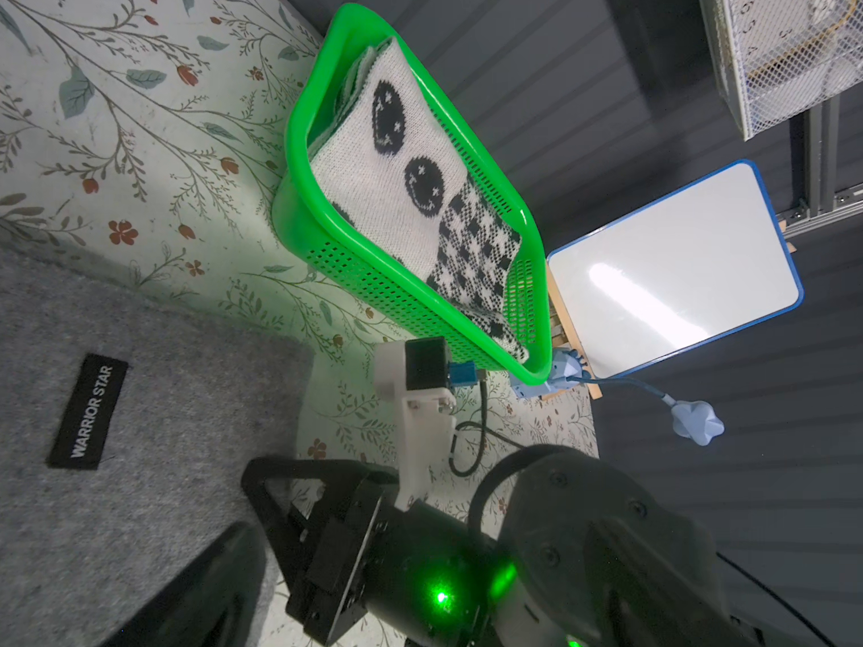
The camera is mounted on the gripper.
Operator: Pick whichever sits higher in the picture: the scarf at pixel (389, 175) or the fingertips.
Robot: The scarf at pixel (389, 175).
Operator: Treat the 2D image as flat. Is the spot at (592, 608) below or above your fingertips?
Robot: Below.
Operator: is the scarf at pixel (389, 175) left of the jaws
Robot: Yes.
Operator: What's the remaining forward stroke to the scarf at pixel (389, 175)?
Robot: 35.1 centimetres.
